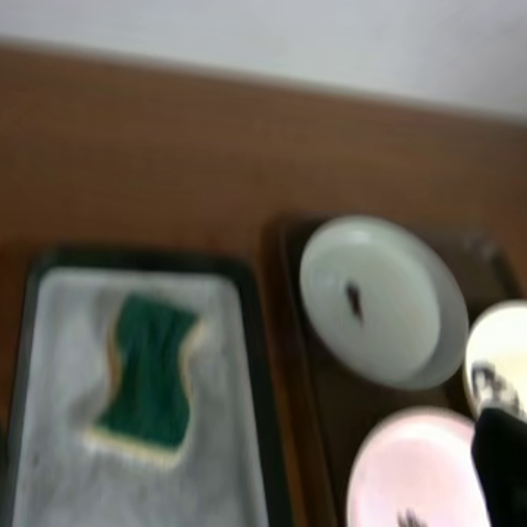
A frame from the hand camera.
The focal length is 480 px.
1. If a marble started at the tray at <73, 485> and rolled straight toward the right edge of the photo, would it cross the photo's centre line?
Yes.
2. For the slowest grab of the tray at <73, 485>, should the gripper parked at the right or left edge of the picture be used?
Right.
